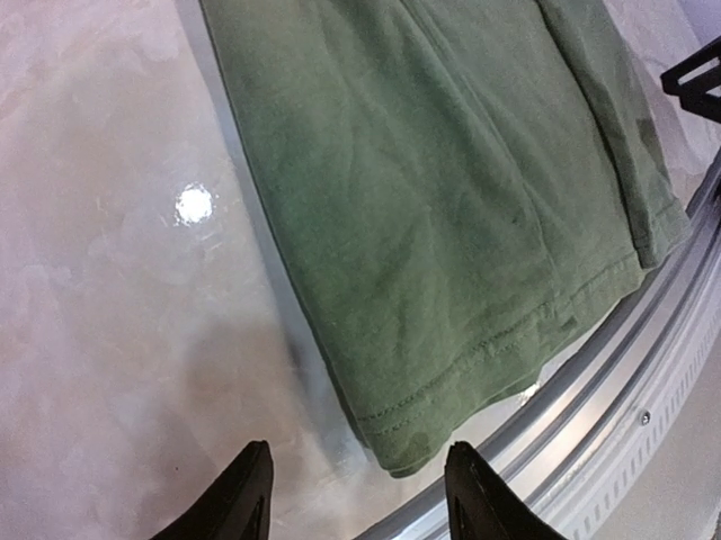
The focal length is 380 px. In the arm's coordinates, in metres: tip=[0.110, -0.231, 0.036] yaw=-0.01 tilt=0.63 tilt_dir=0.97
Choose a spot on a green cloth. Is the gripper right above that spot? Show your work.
Green cloth: pixel (454, 156)
Going straight down, the gripper lands at: (322, 424)
Error right in the image ≈ 0.047 m
Error up in the image ≈ 0.096 m
Image right, in the arm's axes = (cos(yaw), sin(yaw)) = (cos(-0.01), sin(-0.01)) = (1.000, -0.010)
Image up, in the arm's axes = (-sin(yaw), cos(yaw)) = (0.010, 1.000)
Move = error right × image right + error up × image up = 0.047 × (1.000, -0.010) + 0.096 × (0.010, 1.000) = (0.048, 0.096) m
New position = tip + move = (0.110, -0.231) + (0.048, 0.096) = (0.158, -0.135) m
Length of the move = √(0.048² + 0.096²) = 0.107 m
Lined up (within 0.02 m)? 0.107 ≥ 0.02, so no
